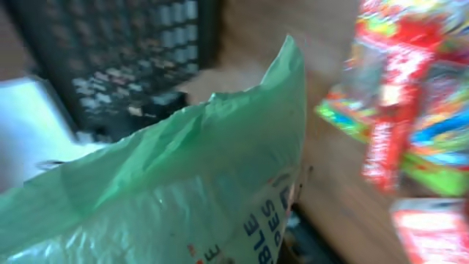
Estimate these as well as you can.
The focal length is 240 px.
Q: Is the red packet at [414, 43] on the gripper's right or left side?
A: right
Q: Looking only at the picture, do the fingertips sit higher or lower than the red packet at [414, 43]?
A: lower
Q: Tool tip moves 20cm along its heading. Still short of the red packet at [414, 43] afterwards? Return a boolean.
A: false
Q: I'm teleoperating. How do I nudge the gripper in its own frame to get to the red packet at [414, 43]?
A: right by 12.2cm; up by 5.9cm; forward by 9.7cm
